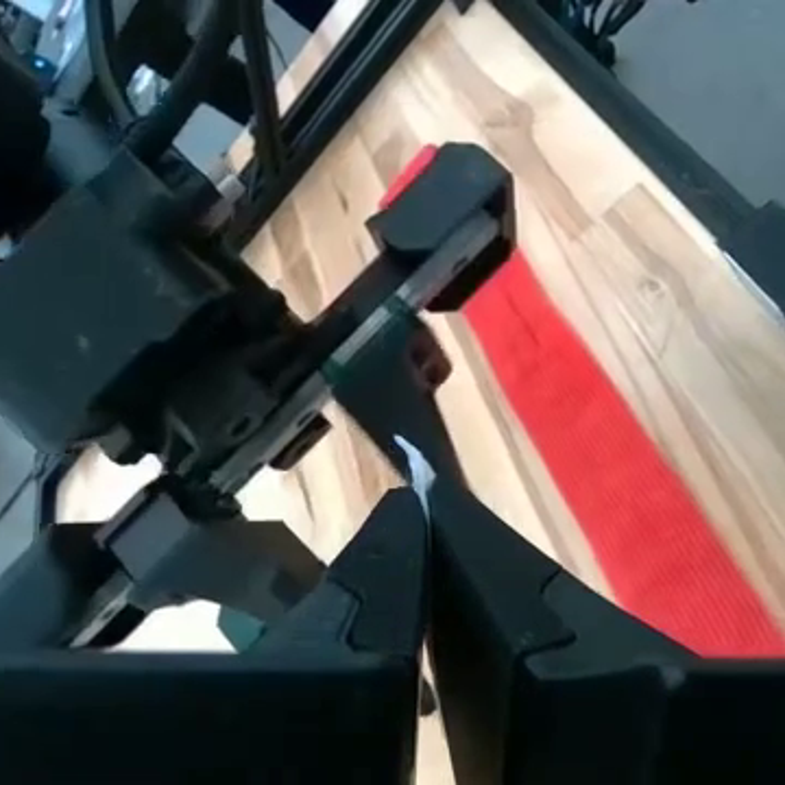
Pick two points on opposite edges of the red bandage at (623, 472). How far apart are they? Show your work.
Physical size ≈ 5.1 cm
Opposite edges: (567, 508), (659, 449)
Size in pixels = √((659 - 567)² + (508 - 449)²) = 109 px
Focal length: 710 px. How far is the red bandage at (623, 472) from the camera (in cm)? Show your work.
Distance = focal length · physical size / size in pixels = 710 · 5.1 / 109 = 33.2 cm
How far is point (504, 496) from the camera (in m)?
0.371
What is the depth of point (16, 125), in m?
0.175
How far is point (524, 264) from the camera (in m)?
0.411
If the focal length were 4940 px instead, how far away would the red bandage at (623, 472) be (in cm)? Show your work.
Distance = focal length · physical size / size in pixels = 4940 · 5.1 / 109 = 231.1 cm
